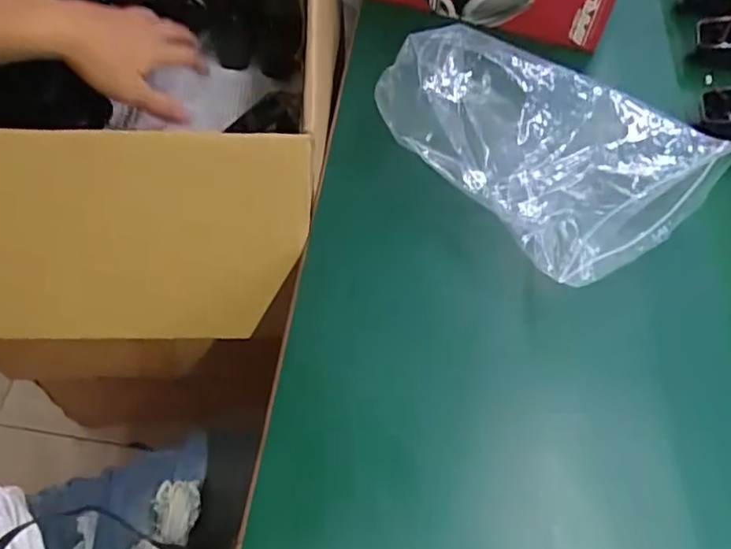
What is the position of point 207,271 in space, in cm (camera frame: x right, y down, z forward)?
(-11.5, -0.2, 43.6)

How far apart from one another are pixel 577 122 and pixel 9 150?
38.8 centimetres

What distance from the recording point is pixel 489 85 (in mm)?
538

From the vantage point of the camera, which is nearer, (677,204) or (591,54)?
(677,204)

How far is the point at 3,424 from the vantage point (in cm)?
104.9

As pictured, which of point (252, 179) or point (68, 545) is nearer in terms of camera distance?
point (252, 179)

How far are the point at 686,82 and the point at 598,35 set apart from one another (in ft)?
0.36

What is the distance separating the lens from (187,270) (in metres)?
0.43

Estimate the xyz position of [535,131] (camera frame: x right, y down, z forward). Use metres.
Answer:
(0.121, -0.102, 0.454)

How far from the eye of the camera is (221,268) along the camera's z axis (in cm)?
43.6

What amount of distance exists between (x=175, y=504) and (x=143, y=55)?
0.35 m

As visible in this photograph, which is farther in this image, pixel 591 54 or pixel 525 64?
pixel 591 54

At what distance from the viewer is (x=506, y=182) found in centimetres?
47.5

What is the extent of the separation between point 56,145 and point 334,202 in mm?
221

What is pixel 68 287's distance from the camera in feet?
1.43

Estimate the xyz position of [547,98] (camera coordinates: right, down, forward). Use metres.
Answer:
(0.133, -0.129, 0.466)

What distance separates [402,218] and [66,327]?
278mm

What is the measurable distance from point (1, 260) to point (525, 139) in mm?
385

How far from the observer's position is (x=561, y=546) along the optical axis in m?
0.34

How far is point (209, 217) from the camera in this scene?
0.40 metres

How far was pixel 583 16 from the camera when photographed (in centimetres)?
58.4

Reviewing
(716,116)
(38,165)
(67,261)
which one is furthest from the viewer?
(716,116)

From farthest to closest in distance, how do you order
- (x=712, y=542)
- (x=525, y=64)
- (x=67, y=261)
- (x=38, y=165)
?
(x=525, y=64) → (x=67, y=261) → (x=38, y=165) → (x=712, y=542)
